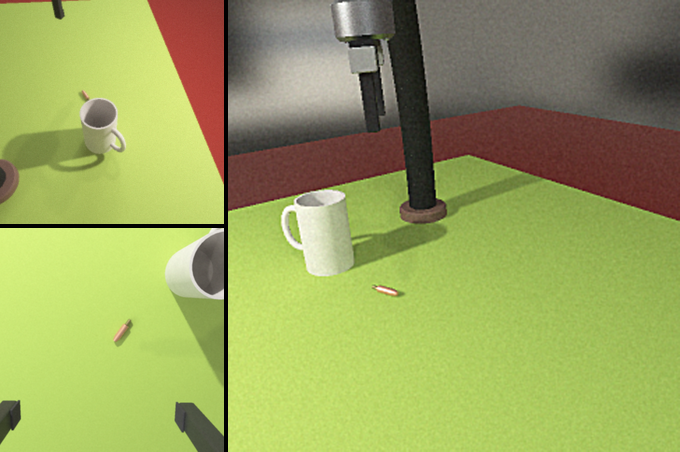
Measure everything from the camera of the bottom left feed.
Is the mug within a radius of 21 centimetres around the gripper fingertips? No.
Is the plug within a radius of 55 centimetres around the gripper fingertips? Yes.
